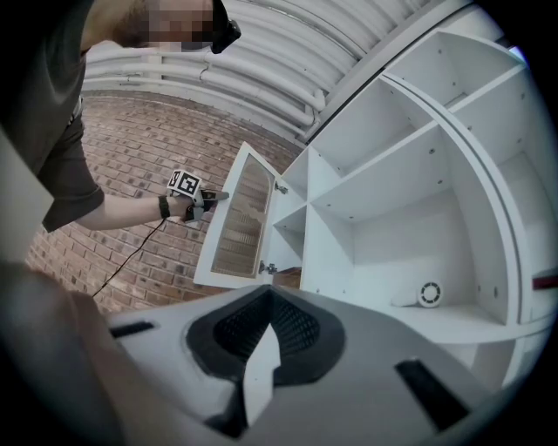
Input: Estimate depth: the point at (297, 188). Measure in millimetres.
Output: It's roughly 813 millimetres from the lens.
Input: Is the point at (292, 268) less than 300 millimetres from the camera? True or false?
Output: False.
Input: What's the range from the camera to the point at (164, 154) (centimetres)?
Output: About 61.5 centimetres from the camera.
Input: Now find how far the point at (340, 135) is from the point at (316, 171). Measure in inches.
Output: I get 7.6 inches.
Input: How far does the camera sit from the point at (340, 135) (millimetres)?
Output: Roughly 462 millimetres.
